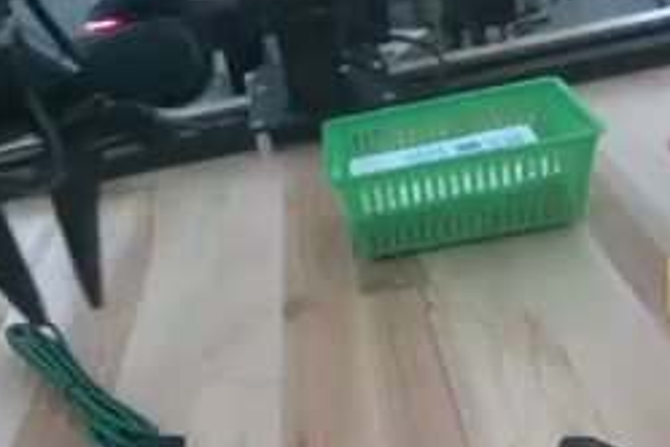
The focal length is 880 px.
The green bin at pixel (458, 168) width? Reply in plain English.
The green bin at pixel (458, 168) is roughly 14.0 cm across.
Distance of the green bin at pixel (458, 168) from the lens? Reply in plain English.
The z-distance from the camera to the green bin at pixel (458, 168) is 47.4 cm.
